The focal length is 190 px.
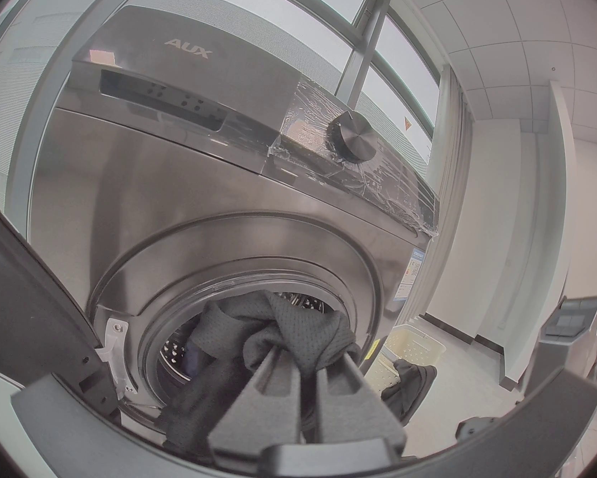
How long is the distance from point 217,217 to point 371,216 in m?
0.185

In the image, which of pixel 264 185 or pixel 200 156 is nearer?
pixel 200 156

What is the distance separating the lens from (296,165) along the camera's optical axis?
16.7 centimetres

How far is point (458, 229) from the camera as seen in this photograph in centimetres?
181.1

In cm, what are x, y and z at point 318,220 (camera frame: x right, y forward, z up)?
(2.2, 19.9, 2.0)

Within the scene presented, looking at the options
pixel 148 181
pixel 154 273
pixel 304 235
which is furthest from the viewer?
pixel 304 235

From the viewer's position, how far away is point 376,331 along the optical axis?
12.97 inches

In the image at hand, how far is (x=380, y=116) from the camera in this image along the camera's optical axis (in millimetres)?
1142

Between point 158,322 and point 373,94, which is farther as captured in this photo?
point 373,94

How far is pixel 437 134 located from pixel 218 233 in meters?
2.093

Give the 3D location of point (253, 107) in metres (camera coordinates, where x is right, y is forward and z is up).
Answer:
(-0.038, 0.130, 0.109)

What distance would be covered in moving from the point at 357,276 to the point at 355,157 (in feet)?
0.558

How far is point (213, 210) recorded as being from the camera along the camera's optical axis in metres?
0.149

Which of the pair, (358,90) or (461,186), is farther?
(461,186)

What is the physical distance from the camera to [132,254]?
0.424ft

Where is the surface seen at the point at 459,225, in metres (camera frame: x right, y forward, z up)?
(1.973, 1.806, 0.137)

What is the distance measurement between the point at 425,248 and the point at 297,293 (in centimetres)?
30.1

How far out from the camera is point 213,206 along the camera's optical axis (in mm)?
148

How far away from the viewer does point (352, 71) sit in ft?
2.862

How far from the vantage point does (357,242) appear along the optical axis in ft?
0.772

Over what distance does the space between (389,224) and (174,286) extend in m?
0.282

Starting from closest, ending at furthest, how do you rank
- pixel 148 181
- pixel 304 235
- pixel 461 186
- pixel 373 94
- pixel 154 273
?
pixel 148 181 → pixel 154 273 → pixel 304 235 → pixel 373 94 → pixel 461 186

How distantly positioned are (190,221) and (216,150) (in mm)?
63
